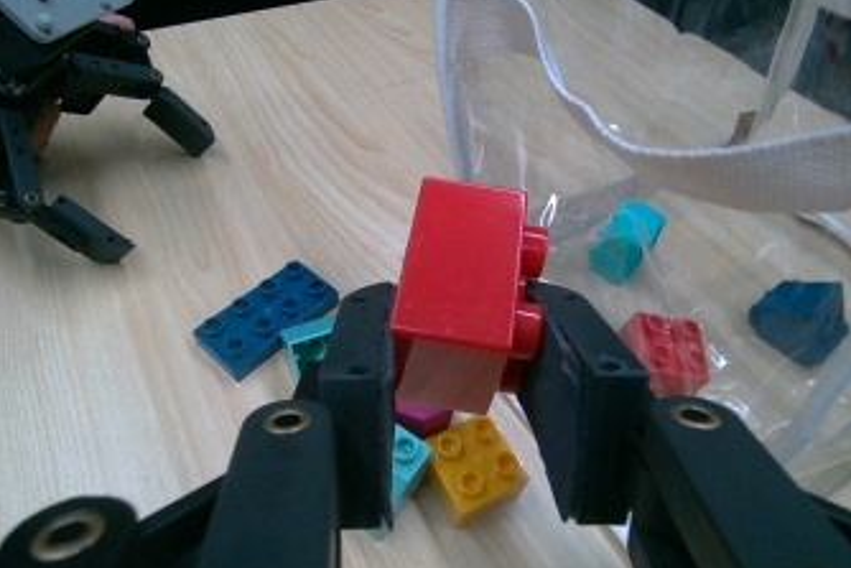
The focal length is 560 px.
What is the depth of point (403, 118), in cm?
38.8
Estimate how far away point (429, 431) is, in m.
0.219
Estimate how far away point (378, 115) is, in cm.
38.8
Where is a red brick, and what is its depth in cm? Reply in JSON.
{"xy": [457, 263], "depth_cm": 9.6}
